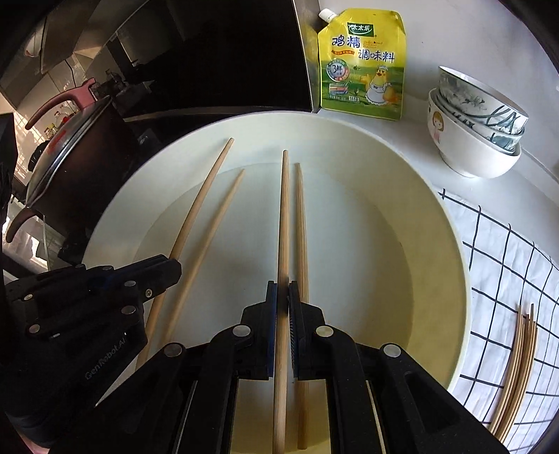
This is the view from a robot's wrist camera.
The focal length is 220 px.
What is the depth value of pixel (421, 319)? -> 110 millimetres.
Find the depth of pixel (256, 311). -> 88 millimetres.
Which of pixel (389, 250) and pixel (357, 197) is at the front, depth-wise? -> Pixel (389, 250).
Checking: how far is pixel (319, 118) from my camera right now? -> 156 millimetres.
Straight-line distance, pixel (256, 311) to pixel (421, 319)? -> 108 millimetres.
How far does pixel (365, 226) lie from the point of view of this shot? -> 163 millimetres.
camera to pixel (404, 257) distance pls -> 144 millimetres.
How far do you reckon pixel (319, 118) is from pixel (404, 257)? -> 128 millimetres.
